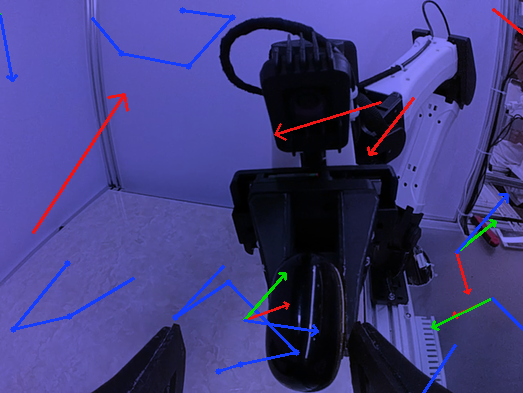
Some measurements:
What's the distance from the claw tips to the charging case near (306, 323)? around 2.1 centimetres
